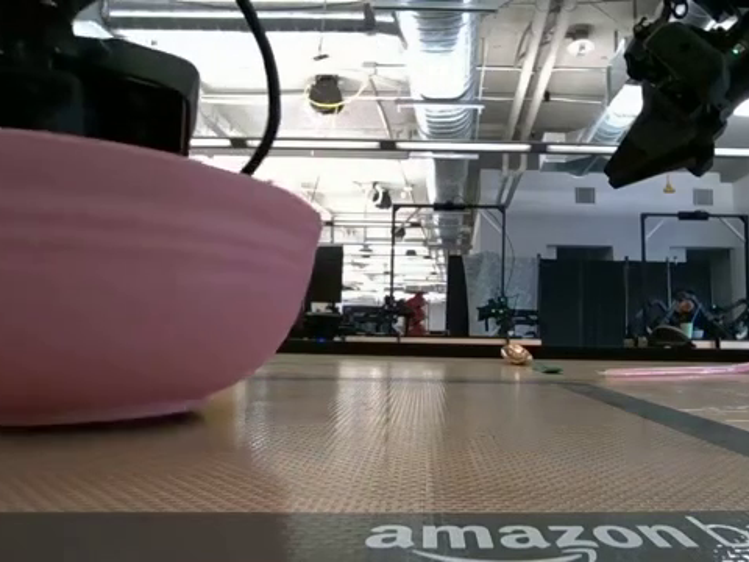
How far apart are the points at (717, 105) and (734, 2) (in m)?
0.095
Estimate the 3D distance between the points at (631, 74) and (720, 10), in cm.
8.5
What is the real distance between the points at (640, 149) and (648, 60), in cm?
7.0
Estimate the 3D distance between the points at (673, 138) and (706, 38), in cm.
9.2
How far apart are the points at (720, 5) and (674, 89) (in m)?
0.101
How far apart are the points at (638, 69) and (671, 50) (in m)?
0.117
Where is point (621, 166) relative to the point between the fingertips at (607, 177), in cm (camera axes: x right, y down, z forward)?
0.5, -0.5, -2.2
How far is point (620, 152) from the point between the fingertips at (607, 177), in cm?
2.8
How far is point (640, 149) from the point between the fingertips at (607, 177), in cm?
4.1
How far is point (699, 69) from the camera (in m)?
0.354
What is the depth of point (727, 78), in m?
0.410
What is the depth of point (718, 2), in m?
0.426
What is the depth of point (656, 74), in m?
0.467
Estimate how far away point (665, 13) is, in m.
0.422
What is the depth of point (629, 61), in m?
0.471
